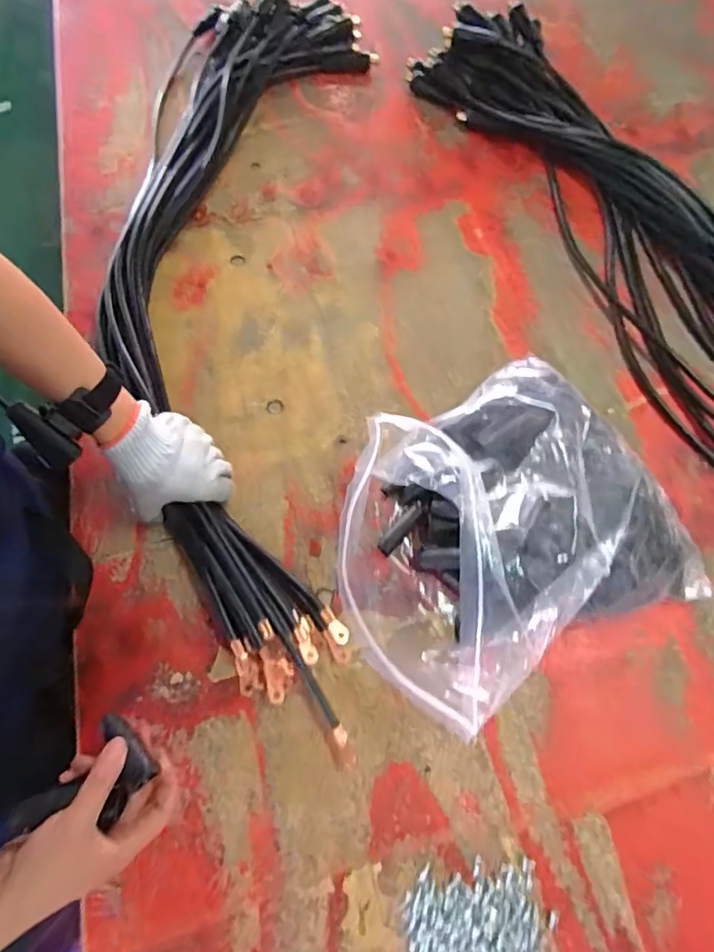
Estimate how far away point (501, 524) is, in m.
0.444
